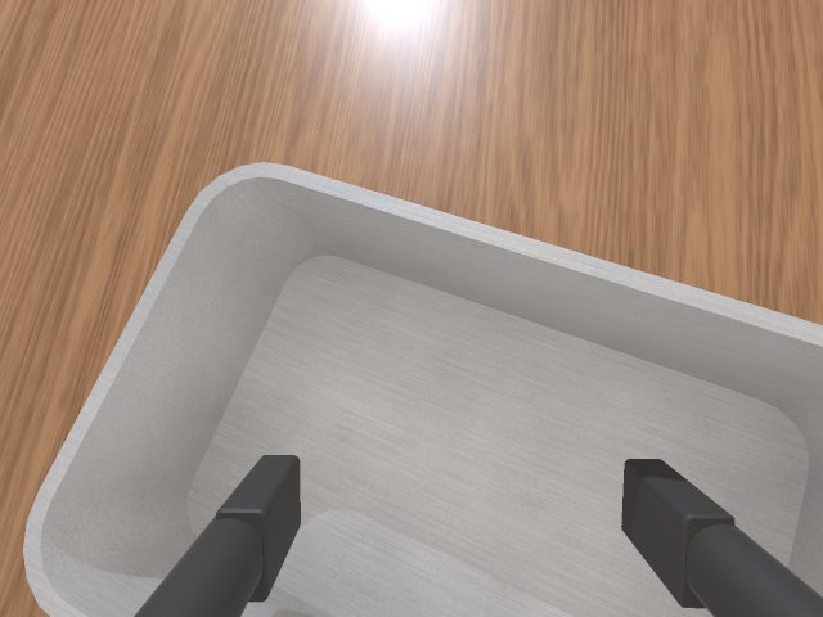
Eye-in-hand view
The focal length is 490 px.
Measured left/right from the fingertips, the bin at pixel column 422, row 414 sits 0.3in to the left.
Pointing the fingers straight at the spot at pixel column 133, row 237 calls for a shift of 4.3in to the left and 2.4in up.
The sideways and vertical offset from the gripper's axis to the spot at pixel column 117, row 307 is 4.4in to the left and 1.5in up.
Straight-line range from the fingertips to the spot at pixel column 516, row 498: 0.9in.
The up/down offset of the bin from the tool axis, in the gripper frame, is 0.4in up.
